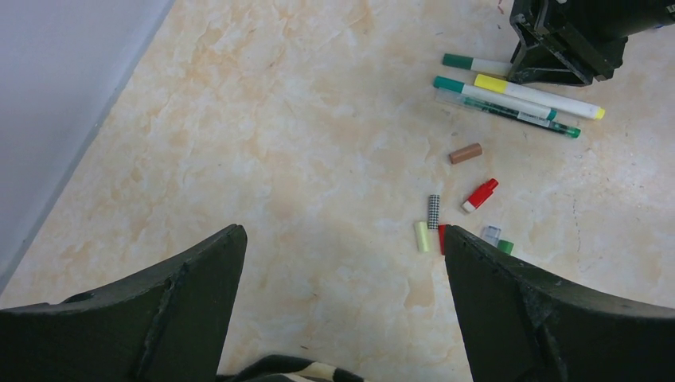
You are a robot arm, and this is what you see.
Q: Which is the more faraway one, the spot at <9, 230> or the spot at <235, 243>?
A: The spot at <9, 230> is deeper.
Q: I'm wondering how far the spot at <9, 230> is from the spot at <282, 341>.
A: 39.8 cm
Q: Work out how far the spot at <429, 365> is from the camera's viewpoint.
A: 33.4 cm or so.
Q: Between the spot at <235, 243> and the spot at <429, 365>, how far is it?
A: The distance is about 28.0 cm.
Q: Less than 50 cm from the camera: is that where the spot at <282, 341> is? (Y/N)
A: Y
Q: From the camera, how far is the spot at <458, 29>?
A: Around 37.4 cm.
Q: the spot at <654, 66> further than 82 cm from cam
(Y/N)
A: N
